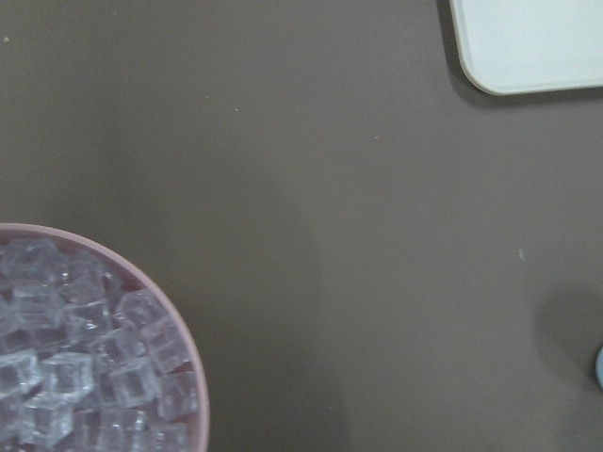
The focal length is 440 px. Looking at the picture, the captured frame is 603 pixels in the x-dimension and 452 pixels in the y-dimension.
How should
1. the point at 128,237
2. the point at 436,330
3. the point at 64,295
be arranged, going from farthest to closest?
the point at 436,330 → the point at 128,237 → the point at 64,295

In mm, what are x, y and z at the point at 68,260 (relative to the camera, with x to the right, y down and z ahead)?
(-135, 18, 253)

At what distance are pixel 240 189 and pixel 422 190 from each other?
0.15m

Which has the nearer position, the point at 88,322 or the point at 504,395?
the point at 88,322

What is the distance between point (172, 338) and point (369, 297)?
0.16 metres

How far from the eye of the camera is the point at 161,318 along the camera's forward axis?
26.4cm

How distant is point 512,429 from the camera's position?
0.35 metres

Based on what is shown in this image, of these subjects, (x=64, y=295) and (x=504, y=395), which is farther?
(x=504, y=395)

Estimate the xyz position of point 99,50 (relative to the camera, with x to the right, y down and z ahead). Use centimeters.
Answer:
(-15.5, -13.6, 33.4)

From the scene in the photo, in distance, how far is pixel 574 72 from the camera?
37.9cm

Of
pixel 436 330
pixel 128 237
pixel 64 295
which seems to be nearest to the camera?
pixel 64 295

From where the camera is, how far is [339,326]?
34.1cm

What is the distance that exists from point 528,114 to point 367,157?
0.15m

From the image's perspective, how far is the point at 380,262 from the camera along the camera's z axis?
0.35m

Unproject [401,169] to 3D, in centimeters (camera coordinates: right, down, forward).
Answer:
(8.1, -4.8, 35.6)

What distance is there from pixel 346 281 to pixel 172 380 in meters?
0.15

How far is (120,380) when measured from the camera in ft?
0.87

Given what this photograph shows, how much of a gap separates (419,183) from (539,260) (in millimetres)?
120

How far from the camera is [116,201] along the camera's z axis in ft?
1.08

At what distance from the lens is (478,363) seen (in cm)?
35.1

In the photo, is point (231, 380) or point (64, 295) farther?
point (231, 380)

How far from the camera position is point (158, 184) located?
33.3 centimetres

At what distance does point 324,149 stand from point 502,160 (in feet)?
0.49
